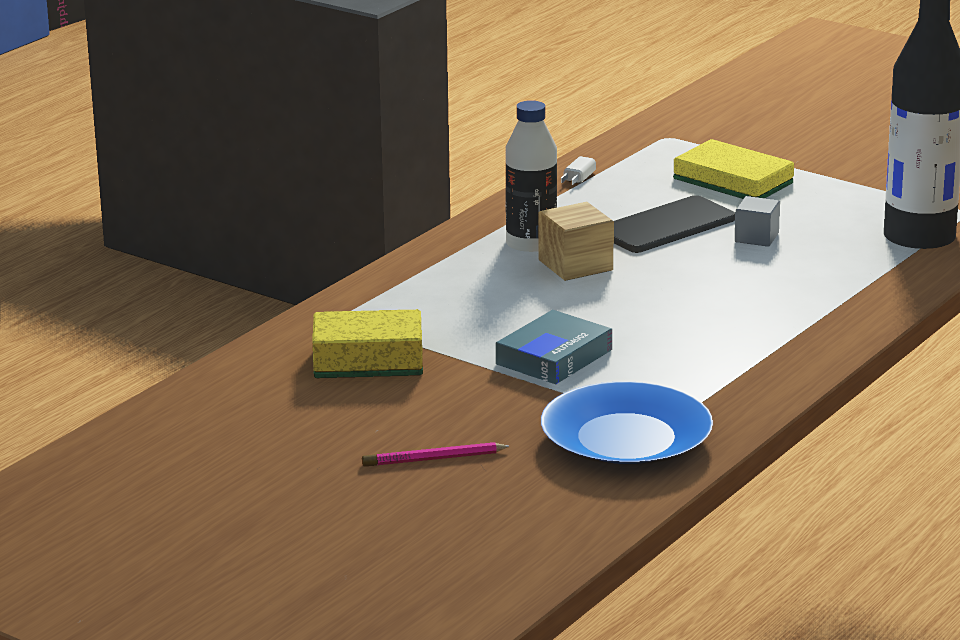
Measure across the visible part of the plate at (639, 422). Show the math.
Physical span ≈ 15.4 cm
Endpoints: (541, 422), (712, 422)
Span in pixels = 712 - 541 = 171 px
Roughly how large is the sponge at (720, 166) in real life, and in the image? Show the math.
Physical span ≈ 12.6 cm
Endpoints: (679, 155), (788, 185)
Span in pixels = sqrt((788 - 679)^2 + (185 - 155)^2) = 113 px
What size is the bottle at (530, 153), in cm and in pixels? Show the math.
Physical span ≈ 16.0 cm
Endpoints: (530, 100), (530, 251)
Span in pixels = 251 - 100 = 151 px
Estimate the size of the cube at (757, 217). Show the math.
Physical span ≈ 5.0 cm
Endpoints: (753, 244), (760, 198)
Span in pixels = sqrt((760 - 753)^2 + (244 - 198)^2) = 47 px
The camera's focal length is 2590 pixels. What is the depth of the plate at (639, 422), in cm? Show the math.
Distance = focal length * physical span / span in pixels = 2590 * 15.4 / 171 = 233.3 cm
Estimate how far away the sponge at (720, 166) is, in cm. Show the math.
Distance = focal length * physical span / span in pixels = 2590 * 12.6 / 113 = 288.8 cm
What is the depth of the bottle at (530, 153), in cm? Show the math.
Distance = focal length * physical span / span in pixels = 2590 * 16.0 / 151 = 274.4 cm
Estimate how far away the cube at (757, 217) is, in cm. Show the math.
Distance = focal length * physical span / span in pixels = 2590 * 5.0 / 47 = 275.5 cm
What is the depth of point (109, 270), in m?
4.25
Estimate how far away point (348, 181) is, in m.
3.95
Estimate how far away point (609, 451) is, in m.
2.31
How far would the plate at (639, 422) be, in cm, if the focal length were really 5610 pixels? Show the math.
Distance = focal length * physical span / span in pixels = 5610 * 15.4 / 171 = 505.2 cm
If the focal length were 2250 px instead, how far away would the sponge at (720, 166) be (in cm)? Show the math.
Distance = focal length * physical span / span in pixels = 2250 * 12.6 / 113 = 250.9 cm
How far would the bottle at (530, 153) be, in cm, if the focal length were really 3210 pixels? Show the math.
Distance = focal length * physical span / span in pixels = 3210 * 16.0 / 151 = 340.1 cm
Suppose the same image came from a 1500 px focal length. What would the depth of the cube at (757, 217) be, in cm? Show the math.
Distance = focal length * physical span / span in pixels = 1500 * 5.0 / 47 = 159.6 cm
